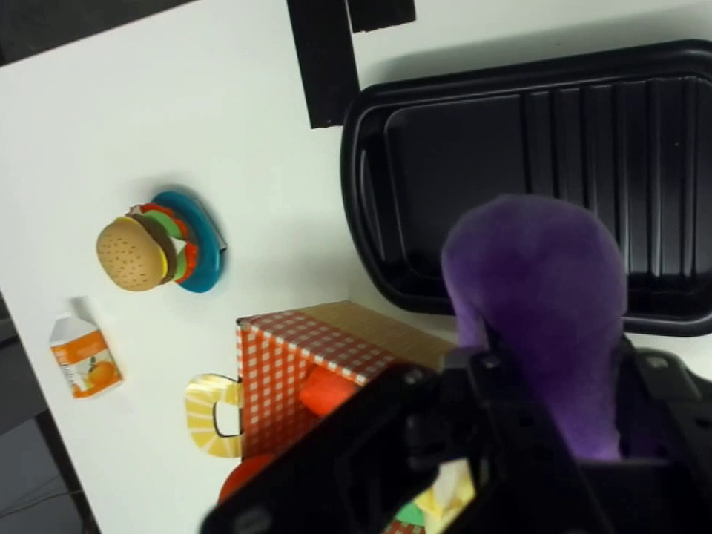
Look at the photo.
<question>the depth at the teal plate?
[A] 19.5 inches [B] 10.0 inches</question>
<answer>[A] 19.5 inches</answer>
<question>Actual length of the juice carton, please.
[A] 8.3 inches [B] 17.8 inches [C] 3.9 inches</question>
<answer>[C] 3.9 inches</answer>
